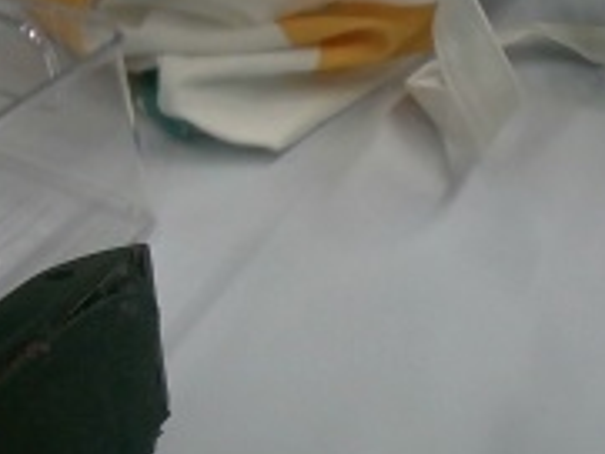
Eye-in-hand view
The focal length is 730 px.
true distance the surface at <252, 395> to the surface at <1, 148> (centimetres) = 9.8
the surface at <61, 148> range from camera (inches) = 9.1
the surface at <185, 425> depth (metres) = 0.222
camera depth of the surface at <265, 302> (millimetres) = 256
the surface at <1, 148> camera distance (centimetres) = 21.4
